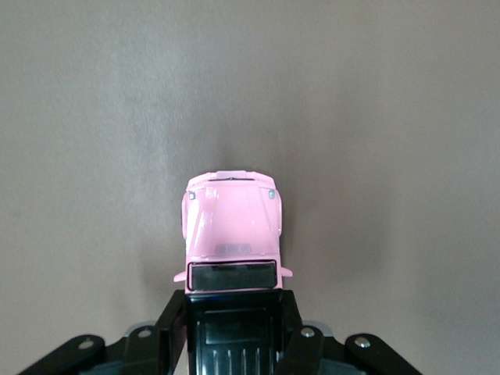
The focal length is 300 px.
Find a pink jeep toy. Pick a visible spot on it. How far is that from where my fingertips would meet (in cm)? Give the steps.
Where the fingertips would meet: pixel (233, 305), depth ≈ 16.4 cm
Pink jeep toy: pixel (231, 207), depth ≈ 14.1 cm
Ahead = object depth − fingertip depth = 14.1 − 16.4 = -2.3 cm
Right of the fingertips ≈ 0.1 cm
Down from the fingertips ≈ -5.5 cm
Straight-line distance = √(ahead² + right² + down²) = √((-2.3)² + 0.1² + (-5.5)²) = 6.0 cm
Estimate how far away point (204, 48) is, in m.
0.163
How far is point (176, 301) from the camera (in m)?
0.146
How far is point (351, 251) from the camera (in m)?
0.182
